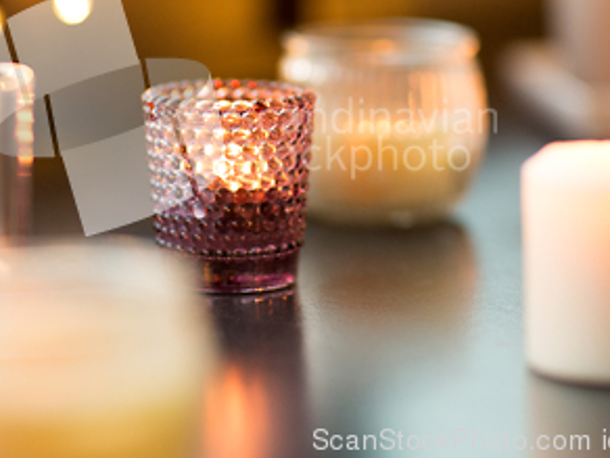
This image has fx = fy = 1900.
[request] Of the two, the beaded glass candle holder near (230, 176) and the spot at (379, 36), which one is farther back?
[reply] The spot at (379, 36)
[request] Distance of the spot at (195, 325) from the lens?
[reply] 57.3 centimetres
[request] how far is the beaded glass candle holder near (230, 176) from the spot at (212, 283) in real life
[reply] 3.5 centimetres
